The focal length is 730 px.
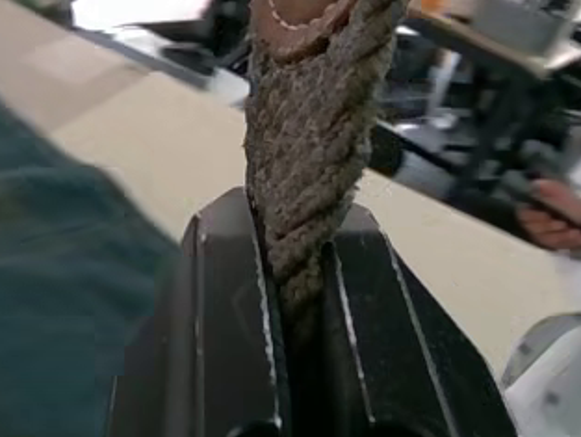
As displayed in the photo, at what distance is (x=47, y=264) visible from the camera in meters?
0.37

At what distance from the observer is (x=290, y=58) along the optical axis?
77 mm

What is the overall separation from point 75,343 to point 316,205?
0.28 meters

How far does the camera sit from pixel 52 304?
34.6cm

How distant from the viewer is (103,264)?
1.273 ft

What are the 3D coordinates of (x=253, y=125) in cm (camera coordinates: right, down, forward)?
(-0.4, -1.1, 8.3)

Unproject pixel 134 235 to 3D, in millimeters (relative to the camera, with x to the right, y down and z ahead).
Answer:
(-92, 10, 424)

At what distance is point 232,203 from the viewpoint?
0.08m

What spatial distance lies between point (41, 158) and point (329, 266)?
415 millimetres

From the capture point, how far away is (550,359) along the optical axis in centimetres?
25.9

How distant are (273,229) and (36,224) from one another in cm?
34.4

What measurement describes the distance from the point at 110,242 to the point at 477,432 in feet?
1.19

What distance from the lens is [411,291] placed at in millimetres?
72

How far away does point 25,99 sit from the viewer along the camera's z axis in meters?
0.53

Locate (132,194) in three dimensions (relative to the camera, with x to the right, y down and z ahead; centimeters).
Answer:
(-10.4, -1.6, 47.3)

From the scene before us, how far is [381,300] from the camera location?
7.0 cm

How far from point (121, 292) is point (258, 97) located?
31.0 centimetres
